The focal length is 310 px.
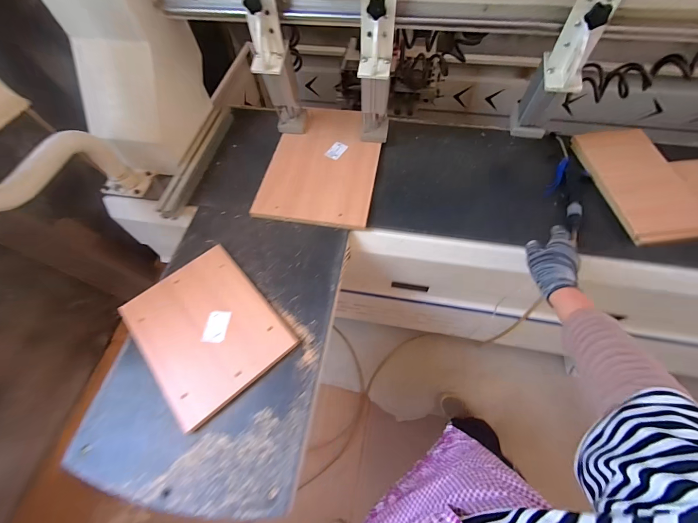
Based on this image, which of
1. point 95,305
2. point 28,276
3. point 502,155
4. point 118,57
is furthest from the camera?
point 95,305

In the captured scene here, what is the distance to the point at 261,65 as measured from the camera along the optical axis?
2.241ft

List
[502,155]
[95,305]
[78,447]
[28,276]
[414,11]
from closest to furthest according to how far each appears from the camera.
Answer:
[78,447] → [414,11] → [502,155] → [28,276] → [95,305]

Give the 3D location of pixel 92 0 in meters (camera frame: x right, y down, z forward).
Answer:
(-0.519, -0.527, 0.632)

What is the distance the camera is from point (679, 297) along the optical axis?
2.830 ft

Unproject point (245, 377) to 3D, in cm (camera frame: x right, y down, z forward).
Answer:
(-19.1, 21.5, 57.9)

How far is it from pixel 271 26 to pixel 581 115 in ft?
5.336

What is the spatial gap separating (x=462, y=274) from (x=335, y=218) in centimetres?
41.9

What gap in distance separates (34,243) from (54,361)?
18.00 inches

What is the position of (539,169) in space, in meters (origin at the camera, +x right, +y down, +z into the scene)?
(0.511, -0.247, 0.841)

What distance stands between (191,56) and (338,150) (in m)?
0.454

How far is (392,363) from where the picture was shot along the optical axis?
1.392 meters

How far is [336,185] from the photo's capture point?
2.651ft

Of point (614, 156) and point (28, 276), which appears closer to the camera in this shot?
point (614, 156)

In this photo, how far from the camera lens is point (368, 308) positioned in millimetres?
1158

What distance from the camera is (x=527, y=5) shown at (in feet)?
1.919

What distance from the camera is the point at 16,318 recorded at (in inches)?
41.11

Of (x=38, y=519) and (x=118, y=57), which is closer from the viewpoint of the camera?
(x=118, y=57)

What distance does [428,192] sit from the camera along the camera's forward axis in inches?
32.49

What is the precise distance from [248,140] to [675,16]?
3.266ft

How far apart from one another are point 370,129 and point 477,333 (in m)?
0.838

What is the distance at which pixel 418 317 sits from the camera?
120.9cm

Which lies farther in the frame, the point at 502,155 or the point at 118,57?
the point at 502,155
